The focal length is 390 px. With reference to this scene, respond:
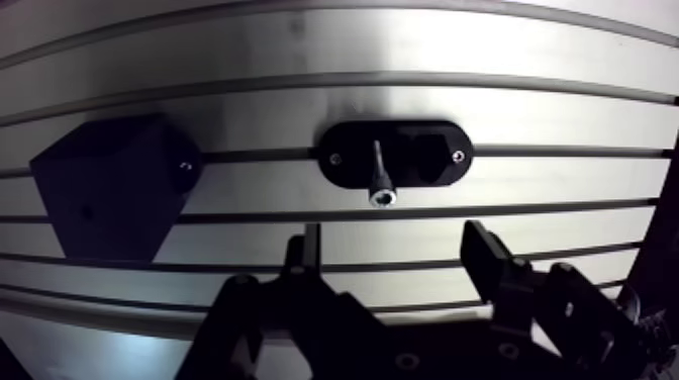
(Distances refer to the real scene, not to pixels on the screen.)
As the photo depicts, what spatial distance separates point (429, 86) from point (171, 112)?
174 mm

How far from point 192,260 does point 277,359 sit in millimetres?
133

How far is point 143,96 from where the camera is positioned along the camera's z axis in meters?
0.247

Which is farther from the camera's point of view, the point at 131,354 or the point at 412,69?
the point at 131,354

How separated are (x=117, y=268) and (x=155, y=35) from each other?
0.216 meters

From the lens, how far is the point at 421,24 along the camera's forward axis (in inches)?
8.53

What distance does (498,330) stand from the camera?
90 millimetres

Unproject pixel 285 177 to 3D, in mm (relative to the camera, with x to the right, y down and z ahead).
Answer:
(-27, -12, 270)

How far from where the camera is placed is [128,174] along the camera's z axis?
0.198 m

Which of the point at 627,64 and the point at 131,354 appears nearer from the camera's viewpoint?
the point at 627,64

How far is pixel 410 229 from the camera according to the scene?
28.9cm

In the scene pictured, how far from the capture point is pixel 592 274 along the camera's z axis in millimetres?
312

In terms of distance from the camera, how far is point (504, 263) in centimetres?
13.3

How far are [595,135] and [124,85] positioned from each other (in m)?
0.350

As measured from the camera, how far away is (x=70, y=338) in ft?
1.196

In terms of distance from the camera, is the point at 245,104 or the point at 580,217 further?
the point at 580,217

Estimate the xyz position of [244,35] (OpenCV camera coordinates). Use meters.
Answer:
(-0.050, -0.098, 0.223)

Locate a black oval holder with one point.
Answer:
(404, 136)
